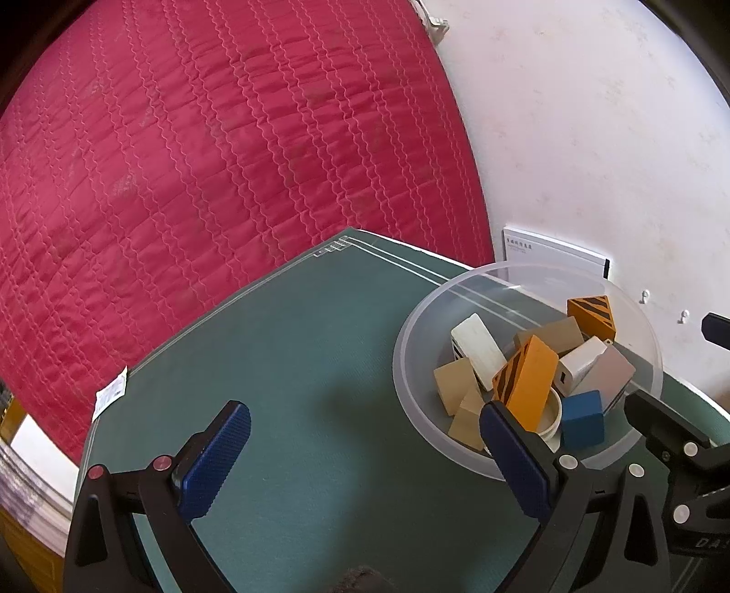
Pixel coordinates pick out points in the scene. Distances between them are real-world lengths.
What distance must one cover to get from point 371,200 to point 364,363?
52.1cm

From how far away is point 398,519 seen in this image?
15.1 cm

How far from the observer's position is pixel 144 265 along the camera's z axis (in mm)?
474

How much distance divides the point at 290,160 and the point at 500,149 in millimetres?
616

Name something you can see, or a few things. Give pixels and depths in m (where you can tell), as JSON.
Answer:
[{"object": "red quilted cover", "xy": [205, 159], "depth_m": 0.455}, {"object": "small paper tag", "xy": [110, 394]}, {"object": "green mat", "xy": [297, 365], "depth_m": 0.313}, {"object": "clear plastic bowl", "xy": [410, 402]}]

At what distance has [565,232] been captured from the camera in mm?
645

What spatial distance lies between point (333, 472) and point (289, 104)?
69.2 cm

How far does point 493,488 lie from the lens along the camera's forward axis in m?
0.14

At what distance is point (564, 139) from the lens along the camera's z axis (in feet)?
1.54

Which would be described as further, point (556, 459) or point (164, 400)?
point (164, 400)

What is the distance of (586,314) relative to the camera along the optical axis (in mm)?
188

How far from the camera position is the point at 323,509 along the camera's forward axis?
171 millimetres

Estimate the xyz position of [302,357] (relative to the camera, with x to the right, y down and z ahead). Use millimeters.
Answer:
(-75, 42, 321)

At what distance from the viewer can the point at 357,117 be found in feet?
1.84

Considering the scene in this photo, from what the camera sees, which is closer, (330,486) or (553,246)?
(330,486)

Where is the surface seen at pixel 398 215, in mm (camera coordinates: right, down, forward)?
(85, -283, 711)

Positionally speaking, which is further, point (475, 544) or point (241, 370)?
point (241, 370)

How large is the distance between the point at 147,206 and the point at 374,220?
55.4 centimetres
